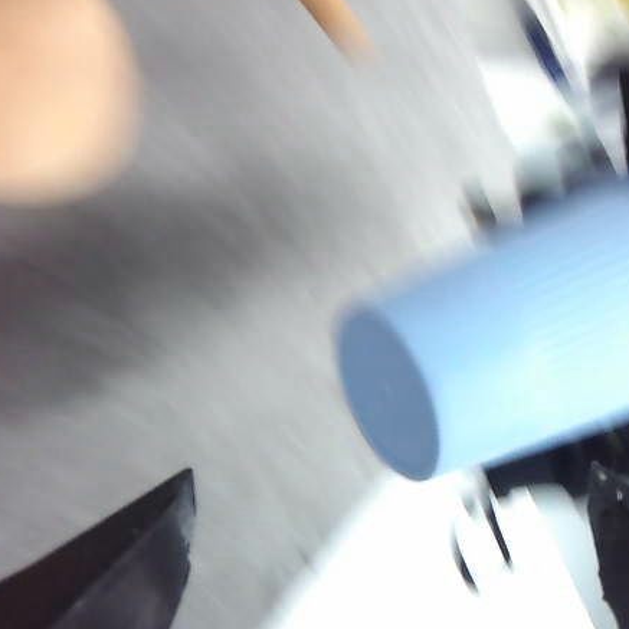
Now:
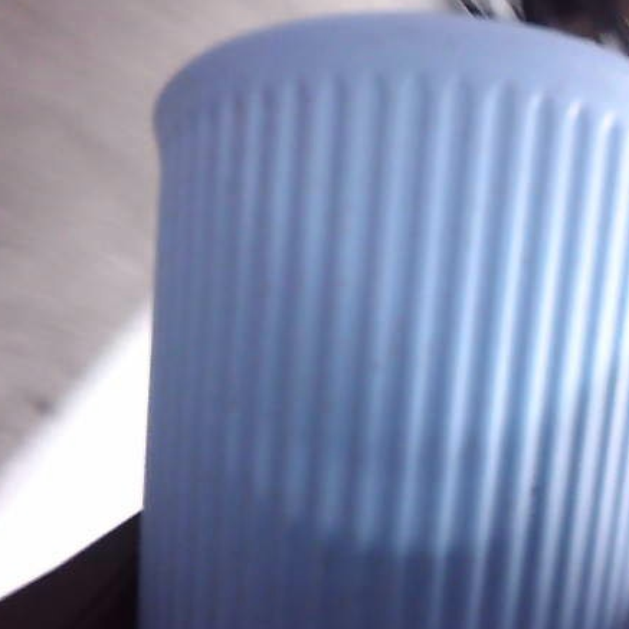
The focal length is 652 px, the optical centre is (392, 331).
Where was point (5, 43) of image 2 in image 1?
[297, 336]
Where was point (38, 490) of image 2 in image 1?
[308, 626]
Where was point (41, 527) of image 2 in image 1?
out of view
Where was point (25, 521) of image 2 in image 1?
out of view
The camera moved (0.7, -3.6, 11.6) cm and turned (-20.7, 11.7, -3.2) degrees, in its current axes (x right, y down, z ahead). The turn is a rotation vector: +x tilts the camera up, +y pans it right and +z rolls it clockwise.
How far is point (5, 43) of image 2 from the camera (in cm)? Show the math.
Match in image 1: (297, 336)
Lens distortion: small
Without the rotation = (297, 336) rotated by (20.7, -11.7, 3.2) degrees = (148, 72)
Disparity in x = 148 - 5 = 143 px
Pixels from centre = 148 - 392 = -244 px
Depth = (focal length * move right - pixels from centre * move ahead) / disparity = (652 * 0.7 - (-244) * 11.6) / 143 = (456.4 - (-2830.4)) / 143 = 3286.8 / 143 = 23.0 cm
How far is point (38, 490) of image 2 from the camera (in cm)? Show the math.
Match in image 1: (308, 626)
Lens distortion: small
Without the rotation = (308, 626) rotated by (20.7, -11.7, 3.2) degrees = (170, 371)
Disparity in x = 170 - 38 = 132 px
Pixels from centre = 170 - 392 = -222 px
Depth = (focal length * move right - pixels from centre * move ahead) / disparity = (652 * 0.7 - (-222) * 11.6) / 132 = (456.4 - (-2575.2)) / 132 = 3031.6 / 132 = 23.0 cm
